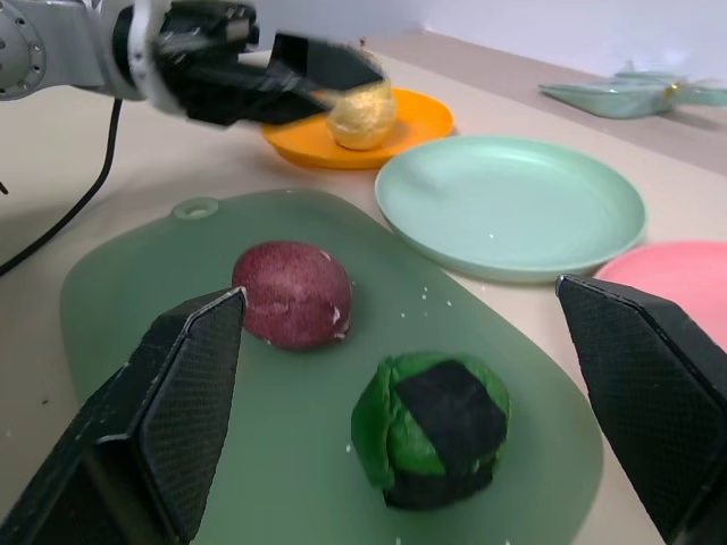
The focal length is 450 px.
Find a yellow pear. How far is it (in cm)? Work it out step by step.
Position in the image: (361, 118)
Edges: (330, 131), (395, 107)
Size in pixels = √((395 - 330)² + (131 - 107)²) = 69 px
True size ≈ 6.8 cm
Depth = focal length × true size / size in pixels = 450 × 6.8 / 69 = 44.3 cm
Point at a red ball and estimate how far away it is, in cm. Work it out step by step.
Position in the image: (299, 295)
Edges: (280, 241), (308, 348)
Size in pixels = √((308 - 280)² + (348 - 241)²) = 111 px
True size ≈ 5.6 cm
Depth = focal length × true size / size in pixels = 450 × 5.6 / 111 = 22.7 cm
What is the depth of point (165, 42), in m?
0.249
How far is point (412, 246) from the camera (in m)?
0.305
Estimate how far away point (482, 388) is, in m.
0.163
